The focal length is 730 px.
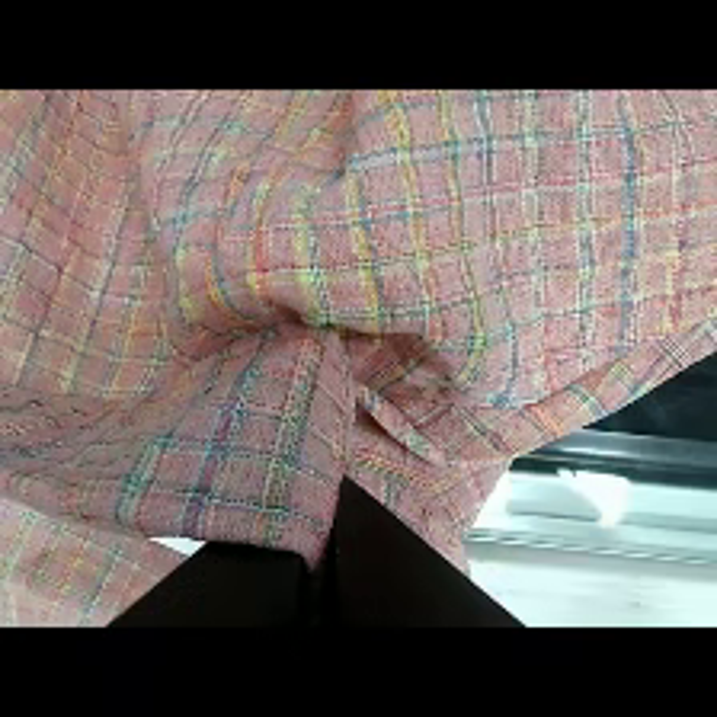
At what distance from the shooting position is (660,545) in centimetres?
34.3

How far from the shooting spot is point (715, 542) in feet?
1.112

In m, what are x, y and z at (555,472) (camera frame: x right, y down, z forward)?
(0.111, 0.034, 0.335)

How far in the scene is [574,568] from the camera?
13.85 inches

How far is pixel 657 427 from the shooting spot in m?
0.321

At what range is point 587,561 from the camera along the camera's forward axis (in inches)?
13.76

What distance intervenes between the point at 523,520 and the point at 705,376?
0.330 feet

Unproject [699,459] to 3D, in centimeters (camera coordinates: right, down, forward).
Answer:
(17.1, 2.7, 32.5)

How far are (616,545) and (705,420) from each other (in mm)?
71

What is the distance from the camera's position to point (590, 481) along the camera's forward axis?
0.334 m

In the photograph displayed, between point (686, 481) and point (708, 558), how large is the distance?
1.68 inches

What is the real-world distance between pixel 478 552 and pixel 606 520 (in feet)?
0.198

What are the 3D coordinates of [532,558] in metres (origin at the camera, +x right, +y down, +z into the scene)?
(0.106, 0.077, 0.352)

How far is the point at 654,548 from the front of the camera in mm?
343

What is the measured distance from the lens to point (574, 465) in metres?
0.332

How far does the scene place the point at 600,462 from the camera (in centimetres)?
33.0

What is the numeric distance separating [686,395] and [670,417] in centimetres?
1.2
